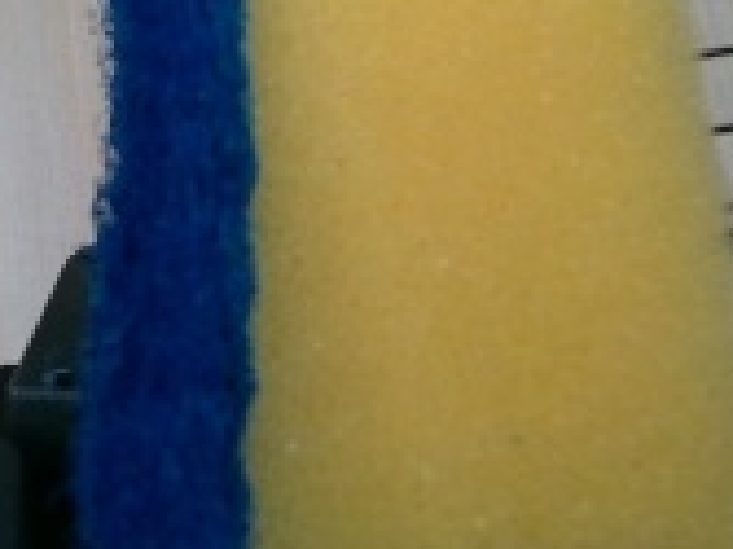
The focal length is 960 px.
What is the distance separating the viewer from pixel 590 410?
2.55 inches

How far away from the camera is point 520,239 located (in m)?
0.07

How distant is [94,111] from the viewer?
237mm

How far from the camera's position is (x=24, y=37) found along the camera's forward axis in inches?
9.45

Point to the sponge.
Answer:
(427, 151)

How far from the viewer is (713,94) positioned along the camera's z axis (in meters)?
0.27
